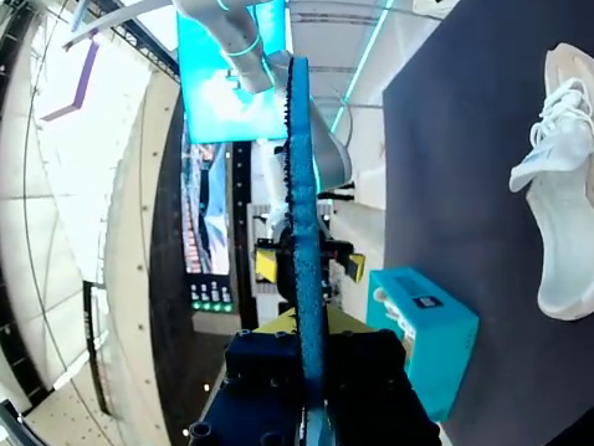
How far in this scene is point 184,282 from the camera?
6.63 metres

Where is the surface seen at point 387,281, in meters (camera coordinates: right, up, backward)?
(0.230, -0.153, -0.640)

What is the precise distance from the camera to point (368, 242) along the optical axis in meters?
4.48

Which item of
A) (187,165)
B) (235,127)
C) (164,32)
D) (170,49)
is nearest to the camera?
(235,127)

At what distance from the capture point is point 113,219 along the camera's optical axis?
172.14 inches

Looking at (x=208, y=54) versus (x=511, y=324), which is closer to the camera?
(x=511, y=324)

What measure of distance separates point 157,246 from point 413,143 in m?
6.14

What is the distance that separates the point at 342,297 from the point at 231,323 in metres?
3.43

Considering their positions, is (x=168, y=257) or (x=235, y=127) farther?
(x=168, y=257)

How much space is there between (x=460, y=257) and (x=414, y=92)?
1.612 feet

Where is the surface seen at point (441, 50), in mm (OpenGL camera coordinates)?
(335, 403, -449)

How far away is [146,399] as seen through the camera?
13.966 ft

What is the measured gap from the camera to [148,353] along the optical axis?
187.98 inches

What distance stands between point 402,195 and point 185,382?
763.8 centimetres

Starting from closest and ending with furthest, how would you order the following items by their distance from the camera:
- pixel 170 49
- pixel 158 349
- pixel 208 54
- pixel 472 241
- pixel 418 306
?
pixel 472 241 → pixel 418 306 → pixel 208 54 → pixel 170 49 → pixel 158 349

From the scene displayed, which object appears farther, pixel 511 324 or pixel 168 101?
pixel 168 101

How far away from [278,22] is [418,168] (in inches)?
43.86

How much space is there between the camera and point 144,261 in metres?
5.12

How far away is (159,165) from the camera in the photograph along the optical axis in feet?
18.03

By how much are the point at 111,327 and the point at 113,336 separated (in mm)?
201

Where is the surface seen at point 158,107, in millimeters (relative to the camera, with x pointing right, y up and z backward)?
(-3337, 2648, -5171)

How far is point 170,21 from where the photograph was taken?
2.35 m

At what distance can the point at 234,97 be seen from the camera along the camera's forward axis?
1.40 meters
